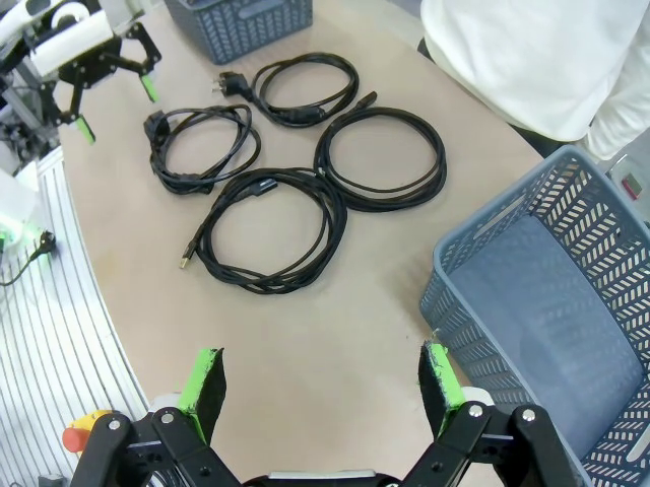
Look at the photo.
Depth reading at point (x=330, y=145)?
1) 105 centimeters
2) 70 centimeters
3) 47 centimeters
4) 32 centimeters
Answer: 3) 47 centimeters
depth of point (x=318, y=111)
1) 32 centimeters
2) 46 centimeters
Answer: 2) 46 centimeters
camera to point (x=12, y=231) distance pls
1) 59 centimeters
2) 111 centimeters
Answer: 1) 59 centimeters
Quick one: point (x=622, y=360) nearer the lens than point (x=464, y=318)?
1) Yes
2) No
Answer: 2) No
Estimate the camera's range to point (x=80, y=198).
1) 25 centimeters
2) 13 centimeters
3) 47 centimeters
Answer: 3) 47 centimeters
